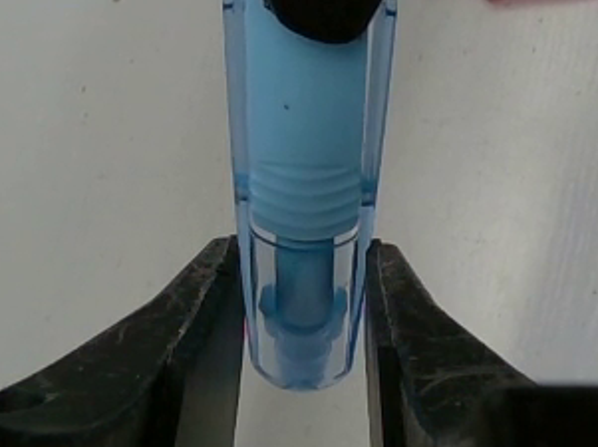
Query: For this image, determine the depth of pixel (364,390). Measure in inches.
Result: About 14.2 inches from the camera.
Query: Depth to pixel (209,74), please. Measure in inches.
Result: It's about 16.1 inches away.
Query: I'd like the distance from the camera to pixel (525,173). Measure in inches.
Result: About 13.4 inches.
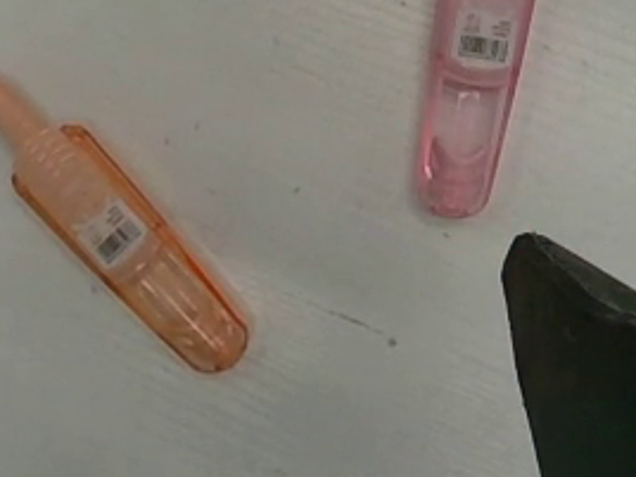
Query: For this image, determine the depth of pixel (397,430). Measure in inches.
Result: About 11.1 inches from the camera.
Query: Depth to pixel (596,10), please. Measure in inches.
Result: It's about 10.3 inches away.
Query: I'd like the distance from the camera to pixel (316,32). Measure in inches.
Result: About 10.5 inches.
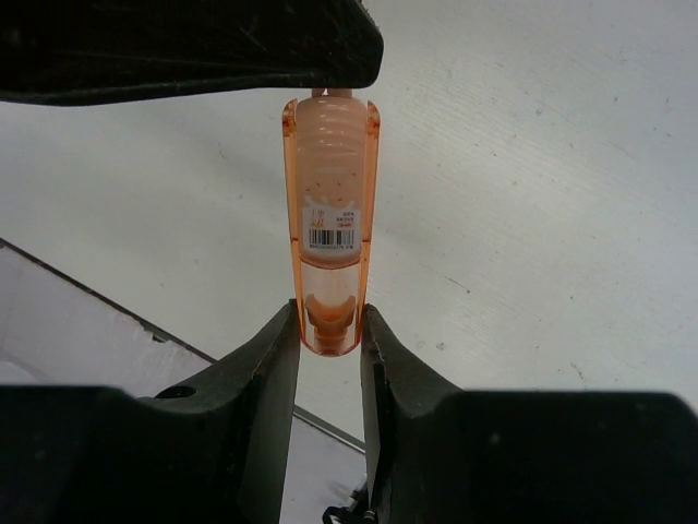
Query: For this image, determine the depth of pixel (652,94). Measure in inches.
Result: About 10.7 inches from the camera.
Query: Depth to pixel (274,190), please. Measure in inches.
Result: It's about 12.6 inches away.
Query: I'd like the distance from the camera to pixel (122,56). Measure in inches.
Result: About 3.5 inches.
